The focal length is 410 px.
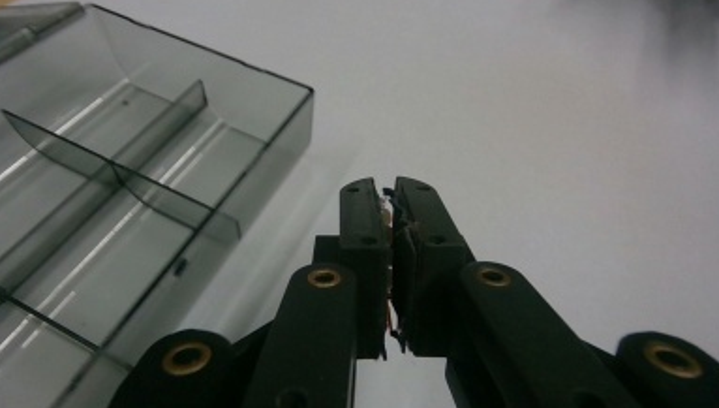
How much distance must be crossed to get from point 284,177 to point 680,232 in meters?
0.203

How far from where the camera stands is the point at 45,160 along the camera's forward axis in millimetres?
184

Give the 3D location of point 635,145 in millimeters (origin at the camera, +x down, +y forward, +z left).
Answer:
(-35, 246, -164)

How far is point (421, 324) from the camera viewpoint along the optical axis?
8.0 cm

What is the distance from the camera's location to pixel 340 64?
0.255 m

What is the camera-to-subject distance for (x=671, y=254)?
0.203 meters

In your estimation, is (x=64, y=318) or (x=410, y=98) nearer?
(x=64, y=318)

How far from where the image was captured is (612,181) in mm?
226

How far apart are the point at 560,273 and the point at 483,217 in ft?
0.138

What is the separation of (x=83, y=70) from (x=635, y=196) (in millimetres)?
298

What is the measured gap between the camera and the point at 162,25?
25.5 cm

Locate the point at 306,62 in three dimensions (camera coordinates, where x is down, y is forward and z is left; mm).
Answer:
(-88, 252, 33)

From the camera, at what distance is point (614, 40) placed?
1.029ft

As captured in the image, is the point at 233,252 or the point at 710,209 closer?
the point at 233,252

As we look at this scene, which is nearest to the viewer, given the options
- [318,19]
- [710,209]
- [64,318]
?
[64,318]

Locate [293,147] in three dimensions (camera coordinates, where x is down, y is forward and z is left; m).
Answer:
(-0.025, 0.183, 0.030)

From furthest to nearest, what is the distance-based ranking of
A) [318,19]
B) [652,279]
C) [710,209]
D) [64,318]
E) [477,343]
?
1. [318,19]
2. [710,209]
3. [652,279]
4. [64,318]
5. [477,343]

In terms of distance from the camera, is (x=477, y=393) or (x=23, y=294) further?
(x=23, y=294)

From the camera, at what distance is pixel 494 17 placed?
0.310 m

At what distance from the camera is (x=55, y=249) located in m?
0.161

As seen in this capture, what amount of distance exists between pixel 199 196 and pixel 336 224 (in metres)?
0.065

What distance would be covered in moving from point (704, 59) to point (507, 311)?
1.201 feet

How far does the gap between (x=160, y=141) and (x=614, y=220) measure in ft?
0.752
